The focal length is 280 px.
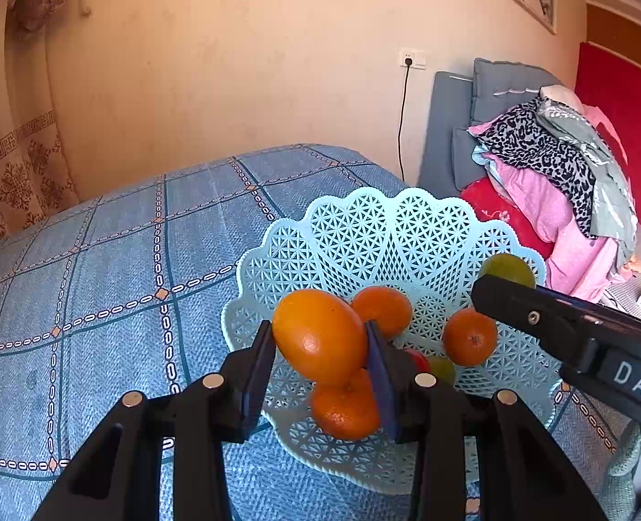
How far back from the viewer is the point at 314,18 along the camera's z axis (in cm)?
78.9

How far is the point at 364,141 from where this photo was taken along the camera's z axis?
49.39 inches

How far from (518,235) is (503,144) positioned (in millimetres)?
452

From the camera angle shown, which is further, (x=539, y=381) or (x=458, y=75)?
(x=458, y=75)

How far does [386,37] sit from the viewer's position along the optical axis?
93.3 cm

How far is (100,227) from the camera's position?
29.1 centimetres

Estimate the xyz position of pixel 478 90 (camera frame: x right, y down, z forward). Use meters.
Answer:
(0.815, -0.872, 1.075)

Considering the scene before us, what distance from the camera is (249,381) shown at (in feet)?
0.262

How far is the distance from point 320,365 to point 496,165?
138.1cm

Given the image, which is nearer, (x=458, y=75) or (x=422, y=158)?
(x=458, y=75)

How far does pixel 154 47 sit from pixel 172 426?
3.610 ft

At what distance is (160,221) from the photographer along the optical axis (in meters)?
0.302

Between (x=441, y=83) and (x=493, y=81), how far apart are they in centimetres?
29.3

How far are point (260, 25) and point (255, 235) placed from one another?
3.176 feet

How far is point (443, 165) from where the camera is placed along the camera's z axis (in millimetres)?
1346

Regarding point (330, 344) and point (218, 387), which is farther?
point (330, 344)

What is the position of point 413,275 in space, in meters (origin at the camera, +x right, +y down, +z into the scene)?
(0.078, 0.013, 0.227)

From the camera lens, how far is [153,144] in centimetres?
85.6

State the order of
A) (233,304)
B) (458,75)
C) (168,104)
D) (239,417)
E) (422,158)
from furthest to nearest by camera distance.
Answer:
1. (422,158)
2. (458,75)
3. (168,104)
4. (233,304)
5. (239,417)

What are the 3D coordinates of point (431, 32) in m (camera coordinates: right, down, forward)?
(0.558, -1.139, 0.967)

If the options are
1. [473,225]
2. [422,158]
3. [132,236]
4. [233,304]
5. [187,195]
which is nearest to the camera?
[233,304]

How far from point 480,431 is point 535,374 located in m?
0.101

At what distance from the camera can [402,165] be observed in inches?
57.03
